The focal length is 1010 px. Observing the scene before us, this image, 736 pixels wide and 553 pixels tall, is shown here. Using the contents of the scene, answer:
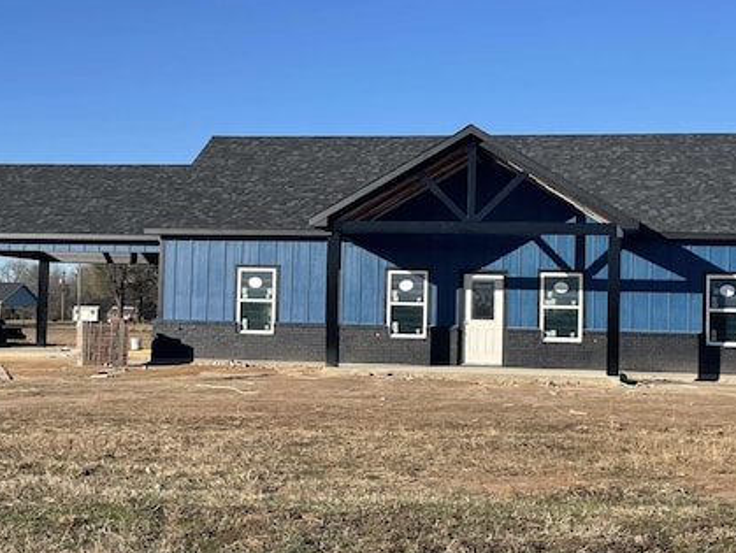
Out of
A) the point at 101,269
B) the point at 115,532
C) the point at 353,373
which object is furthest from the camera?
the point at 101,269

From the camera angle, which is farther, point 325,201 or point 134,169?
point 134,169

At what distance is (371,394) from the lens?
1694 cm

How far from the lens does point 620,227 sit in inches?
796

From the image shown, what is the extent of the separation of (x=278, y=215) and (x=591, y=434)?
1342cm

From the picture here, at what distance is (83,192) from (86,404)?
1481 centimetres

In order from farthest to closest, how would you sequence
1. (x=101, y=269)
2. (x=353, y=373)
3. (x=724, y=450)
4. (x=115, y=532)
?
1. (x=101, y=269)
2. (x=353, y=373)
3. (x=724, y=450)
4. (x=115, y=532)

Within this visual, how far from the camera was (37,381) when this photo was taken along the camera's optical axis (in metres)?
18.9

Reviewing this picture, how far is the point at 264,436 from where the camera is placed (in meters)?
11.2

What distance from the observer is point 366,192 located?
67.8 feet

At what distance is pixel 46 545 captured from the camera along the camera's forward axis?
247 inches

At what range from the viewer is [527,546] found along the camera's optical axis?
635 centimetres

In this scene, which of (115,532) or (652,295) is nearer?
(115,532)

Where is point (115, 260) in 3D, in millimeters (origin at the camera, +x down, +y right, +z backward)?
(-441, -7009, -28150)

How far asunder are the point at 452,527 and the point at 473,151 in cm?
1417

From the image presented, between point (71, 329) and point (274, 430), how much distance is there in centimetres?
5245

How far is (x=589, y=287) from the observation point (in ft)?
72.9

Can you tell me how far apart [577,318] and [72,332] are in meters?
37.6

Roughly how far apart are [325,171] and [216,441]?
644 inches

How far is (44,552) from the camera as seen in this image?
6.11 metres

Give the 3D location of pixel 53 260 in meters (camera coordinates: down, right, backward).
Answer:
(-0.47, -9.38, -30.33)

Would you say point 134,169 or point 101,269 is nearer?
point 134,169

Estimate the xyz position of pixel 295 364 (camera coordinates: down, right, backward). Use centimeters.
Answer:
(200, -164, -2317)
